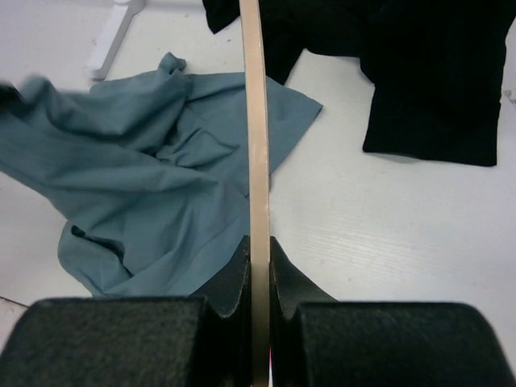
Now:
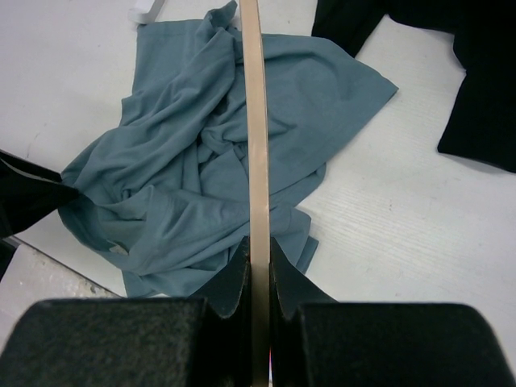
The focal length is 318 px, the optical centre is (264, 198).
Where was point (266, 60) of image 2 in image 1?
[208, 95]
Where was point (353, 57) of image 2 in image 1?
[282, 85]
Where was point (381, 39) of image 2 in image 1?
[304, 68]
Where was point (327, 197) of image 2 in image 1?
[277, 204]
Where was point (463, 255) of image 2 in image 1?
[399, 234]
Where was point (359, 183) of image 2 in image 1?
[303, 188]
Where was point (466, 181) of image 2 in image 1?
[391, 173]
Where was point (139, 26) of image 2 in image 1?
[93, 81]
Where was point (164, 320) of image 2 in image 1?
on the gripper
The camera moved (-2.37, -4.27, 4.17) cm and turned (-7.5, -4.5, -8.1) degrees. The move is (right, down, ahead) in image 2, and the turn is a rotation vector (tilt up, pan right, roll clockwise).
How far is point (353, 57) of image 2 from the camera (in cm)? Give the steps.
Match in image 1: (282, 85)
Lens distortion: small
Corrected for the turn = (282, 85) rotated by (7.5, 4.5, 8.1) degrees = (329, 40)
Parallax in x = 329 - 353 = -24 px
Pixels from centre = 329 - 264 = 65 px
Depth = (focal length · move right - pixels from centre · move ahead) / parallax = (318 · (-2.37) - 65 · 4.17) / (-24) = (-753.66 - 271.05) / (-24) = -1024.71 / (-24) = 42.7 cm
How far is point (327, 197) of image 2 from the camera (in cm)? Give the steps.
Match in image 1: (277, 204)
Lens distortion: small
Corrected for the turn = (277, 204) rotated by (7.5, 4.5, 8.1) degrees = (304, 166)
Parallax in y = 166 - 197 = -31 px
Pixels from centre = 166 - 198 = -32 px
Depth = (focal length · move down - pixels from centre · move ahead) / parallax = (318 · (-4.27) - (-32) · 4.17) / (-31) = (-1357.86 - (-133.44)) / (-31) = -1224.42 / (-31) = 39.5 cm
